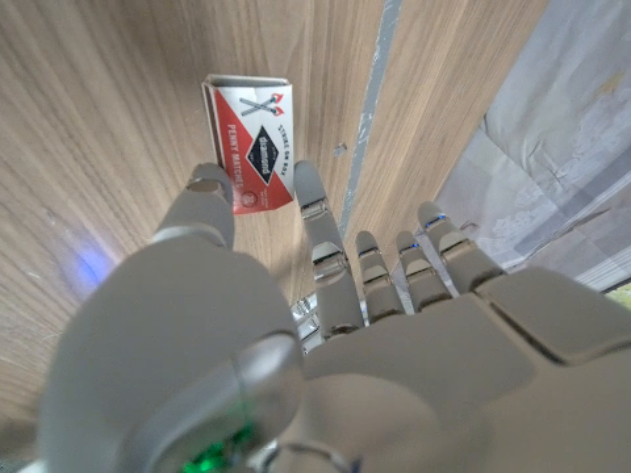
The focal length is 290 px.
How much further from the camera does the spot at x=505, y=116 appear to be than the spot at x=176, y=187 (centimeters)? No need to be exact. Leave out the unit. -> 18
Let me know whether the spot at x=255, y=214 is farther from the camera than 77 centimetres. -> no
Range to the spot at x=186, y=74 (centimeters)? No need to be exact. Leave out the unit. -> 19
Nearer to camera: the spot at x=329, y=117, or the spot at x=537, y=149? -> spot at x=329, y=117
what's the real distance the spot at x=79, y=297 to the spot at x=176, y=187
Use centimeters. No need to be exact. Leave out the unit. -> 13
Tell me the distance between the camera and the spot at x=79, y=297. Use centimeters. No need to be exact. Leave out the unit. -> 27
